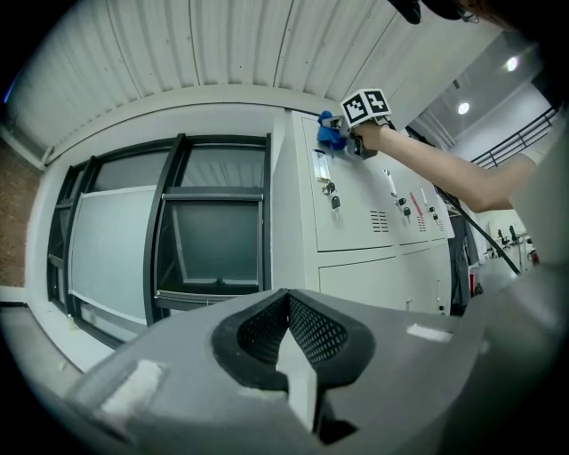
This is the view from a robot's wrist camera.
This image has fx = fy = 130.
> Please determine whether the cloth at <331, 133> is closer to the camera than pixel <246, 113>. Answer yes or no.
Yes.
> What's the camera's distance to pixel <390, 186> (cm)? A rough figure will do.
39 centimeters.
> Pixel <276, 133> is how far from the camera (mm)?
908 millimeters.
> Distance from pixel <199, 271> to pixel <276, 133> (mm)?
1278 millimeters.
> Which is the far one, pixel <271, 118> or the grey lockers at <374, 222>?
Pixel <271, 118>.
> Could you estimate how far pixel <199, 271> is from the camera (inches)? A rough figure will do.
39 inches.
